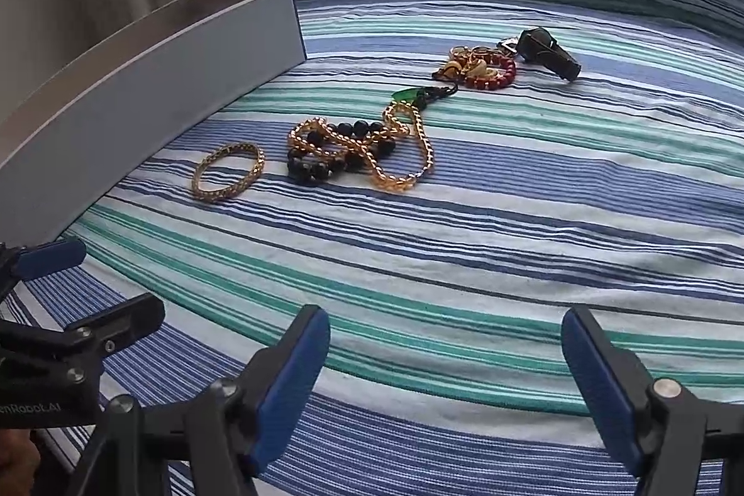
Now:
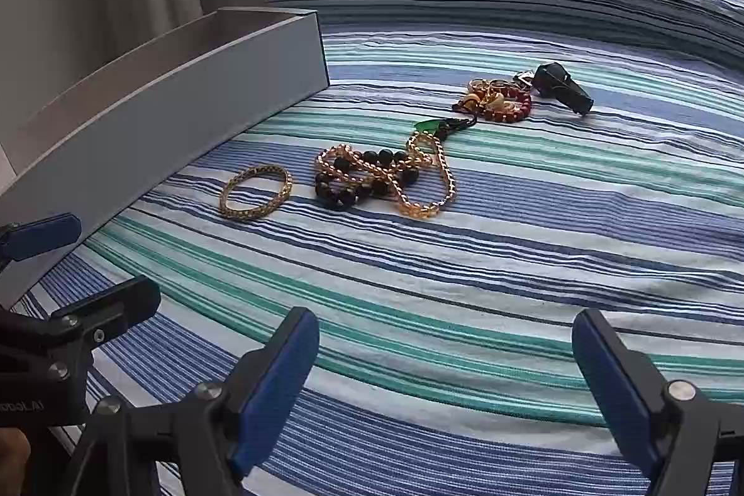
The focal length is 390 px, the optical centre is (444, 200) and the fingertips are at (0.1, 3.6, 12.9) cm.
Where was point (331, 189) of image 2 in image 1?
[304, 164]
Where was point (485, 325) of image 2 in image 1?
[465, 306]
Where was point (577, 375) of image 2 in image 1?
[564, 362]
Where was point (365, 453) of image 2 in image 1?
[337, 447]
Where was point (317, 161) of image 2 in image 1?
[291, 136]
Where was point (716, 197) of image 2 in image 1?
[713, 166]
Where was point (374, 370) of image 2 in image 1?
[346, 357]
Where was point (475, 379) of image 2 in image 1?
[453, 365]
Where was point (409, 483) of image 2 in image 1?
[384, 479]
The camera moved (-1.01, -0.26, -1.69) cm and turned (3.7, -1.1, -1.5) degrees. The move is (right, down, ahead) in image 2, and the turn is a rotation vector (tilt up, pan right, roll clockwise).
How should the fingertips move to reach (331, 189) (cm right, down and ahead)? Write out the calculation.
Match in image 1: (304, 164)
Lens distortion: too large to triangulate
Estimated depth ~ 29.1 cm
Right of the camera ~ -8.7 cm
Down from the camera ~ -0.9 cm
From the fingertips = (right, down, depth) - fingertips = (-8.7, -0.9, 29.1) - (0.1, 3.6, 12.9) = (-8.8, -4.5, 16.2) cm
Between the fingers? no
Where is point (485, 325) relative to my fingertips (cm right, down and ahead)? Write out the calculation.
Match in image 1: (465, 306)
Lens distortion: too large to triangulate
Estimated depth ~ 20.4 cm
Right of the camera ~ 2.3 cm
Down from the camera ~ 6.8 cm
From the fingertips = (right, down, depth) - fingertips = (2.3, 6.8, 20.4) - (0.1, 3.6, 12.9) = (2.2, 3.2, 7.5) cm
Between the fingers? no
